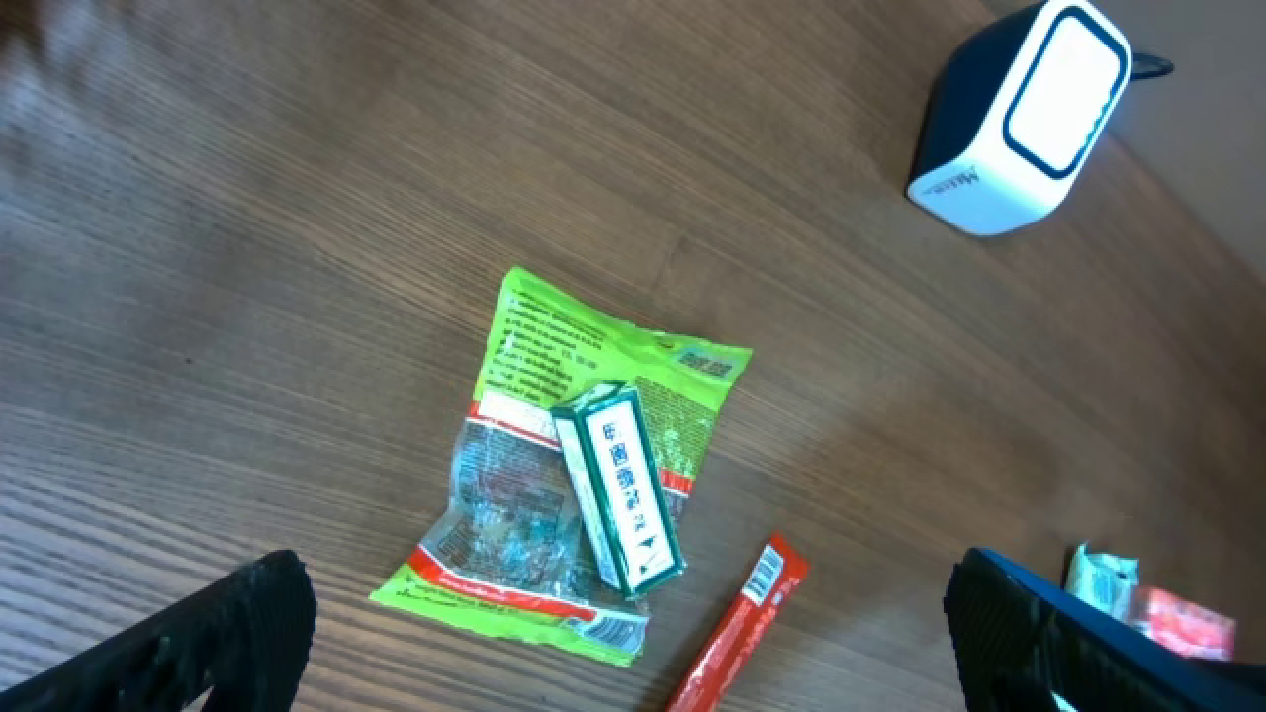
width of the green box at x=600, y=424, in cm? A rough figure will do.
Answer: 4 centimeters
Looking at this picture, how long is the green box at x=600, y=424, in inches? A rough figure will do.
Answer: 4 inches
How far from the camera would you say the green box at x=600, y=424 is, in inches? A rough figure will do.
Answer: 11 inches
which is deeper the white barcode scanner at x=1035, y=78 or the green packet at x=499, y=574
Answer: the white barcode scanner
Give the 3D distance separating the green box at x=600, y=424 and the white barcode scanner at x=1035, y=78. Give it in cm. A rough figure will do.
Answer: 33 centimeters
